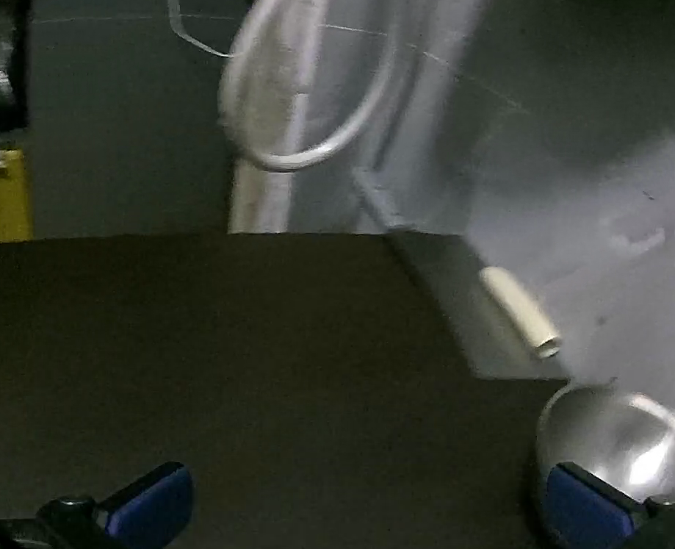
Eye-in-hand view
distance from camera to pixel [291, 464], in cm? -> approx. 25.8 cm
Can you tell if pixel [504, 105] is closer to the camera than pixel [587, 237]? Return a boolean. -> false
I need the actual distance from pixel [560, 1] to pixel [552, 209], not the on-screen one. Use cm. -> approx. 16.5 cm
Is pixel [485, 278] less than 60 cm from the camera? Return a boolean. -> true
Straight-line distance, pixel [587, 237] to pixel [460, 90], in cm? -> approx. 20.8 cm
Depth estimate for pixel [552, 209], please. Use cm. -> approx. 38.0 cm
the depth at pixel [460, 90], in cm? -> approx. 48.4 cm
